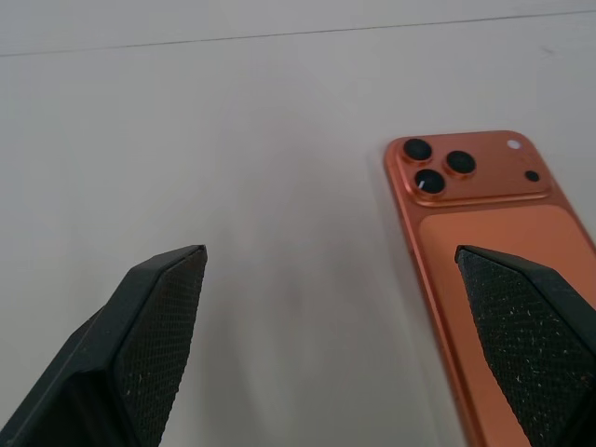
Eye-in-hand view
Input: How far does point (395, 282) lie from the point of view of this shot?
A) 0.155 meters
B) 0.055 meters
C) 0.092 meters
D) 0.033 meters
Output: A
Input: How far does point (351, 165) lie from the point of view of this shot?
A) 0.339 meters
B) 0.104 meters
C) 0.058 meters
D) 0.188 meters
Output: D
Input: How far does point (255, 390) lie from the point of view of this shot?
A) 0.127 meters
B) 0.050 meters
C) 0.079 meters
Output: A
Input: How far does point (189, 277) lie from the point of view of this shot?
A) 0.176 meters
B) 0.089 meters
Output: B
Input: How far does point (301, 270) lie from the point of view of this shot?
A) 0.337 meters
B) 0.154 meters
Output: B
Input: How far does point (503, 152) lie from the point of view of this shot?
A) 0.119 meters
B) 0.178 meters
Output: B
